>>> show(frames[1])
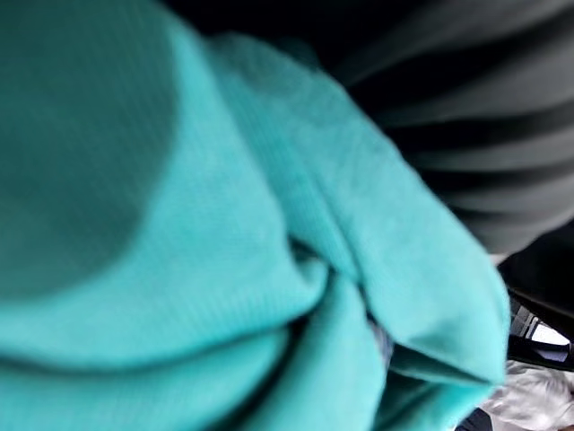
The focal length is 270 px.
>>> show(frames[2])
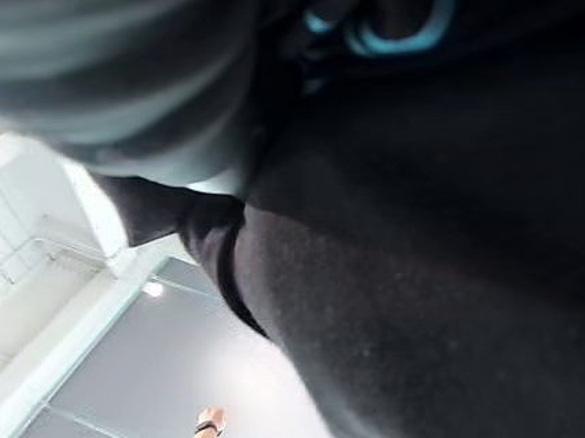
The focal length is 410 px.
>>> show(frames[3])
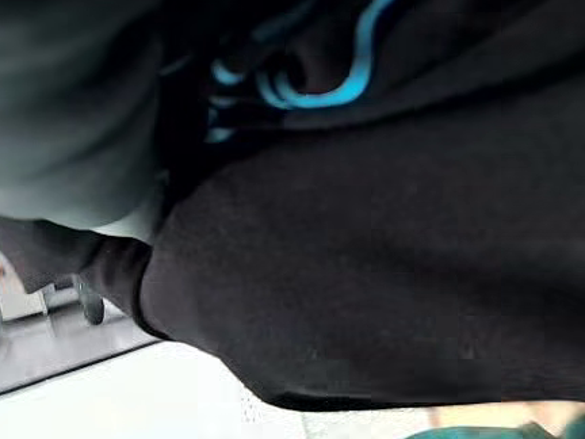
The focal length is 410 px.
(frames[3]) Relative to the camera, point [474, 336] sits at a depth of 8.8 centimeters.
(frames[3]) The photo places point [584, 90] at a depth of 9.6 centimeters.
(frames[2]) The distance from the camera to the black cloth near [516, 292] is 6.9 centimeters.
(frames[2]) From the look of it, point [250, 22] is 7.5 centimeters from the camera.
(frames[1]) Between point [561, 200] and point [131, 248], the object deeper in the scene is point [561, 200].
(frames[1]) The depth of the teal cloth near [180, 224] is 4.3 centimeters.
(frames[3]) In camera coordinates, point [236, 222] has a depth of 8.4 centimeters.
